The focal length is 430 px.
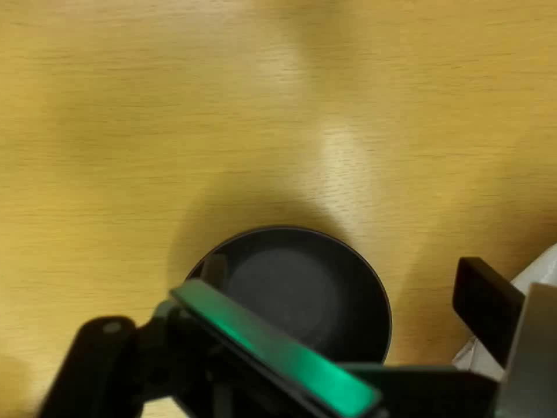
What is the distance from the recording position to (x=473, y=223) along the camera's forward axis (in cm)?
37.8

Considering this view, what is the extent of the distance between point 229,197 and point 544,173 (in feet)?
0.88

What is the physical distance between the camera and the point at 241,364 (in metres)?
0.09

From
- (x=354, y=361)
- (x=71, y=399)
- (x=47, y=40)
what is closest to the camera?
(x=71, y=399)

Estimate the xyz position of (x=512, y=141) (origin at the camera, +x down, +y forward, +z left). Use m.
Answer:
(-0.056, 0.361, -0.194)

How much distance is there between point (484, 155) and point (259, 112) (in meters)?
0.19

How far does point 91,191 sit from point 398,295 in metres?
0.29

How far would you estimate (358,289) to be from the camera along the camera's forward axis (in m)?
0.36

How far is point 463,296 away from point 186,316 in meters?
0.10

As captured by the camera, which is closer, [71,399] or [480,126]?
[71,399]

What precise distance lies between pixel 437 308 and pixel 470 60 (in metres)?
0.22

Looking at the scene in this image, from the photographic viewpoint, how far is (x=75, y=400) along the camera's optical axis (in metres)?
0.08

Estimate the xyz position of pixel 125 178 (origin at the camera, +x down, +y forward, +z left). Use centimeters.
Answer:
(-2.6, 35.6, 13.0)

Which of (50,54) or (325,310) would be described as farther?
(325,310)

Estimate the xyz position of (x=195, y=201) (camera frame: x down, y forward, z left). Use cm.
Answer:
(-0.7, 36.3, 7.1)

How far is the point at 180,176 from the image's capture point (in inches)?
14.07

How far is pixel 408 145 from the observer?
358 mm

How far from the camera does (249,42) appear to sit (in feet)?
1.10

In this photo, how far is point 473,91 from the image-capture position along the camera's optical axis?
0.35 meters

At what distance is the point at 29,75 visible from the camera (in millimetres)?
333

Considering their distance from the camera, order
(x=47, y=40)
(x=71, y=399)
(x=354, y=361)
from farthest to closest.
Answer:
(x=354, y=361)
(x=47, y=40)
(x=71, y=399)

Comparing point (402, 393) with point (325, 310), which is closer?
point (402, 393)

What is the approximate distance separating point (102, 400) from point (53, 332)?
1.197 ft
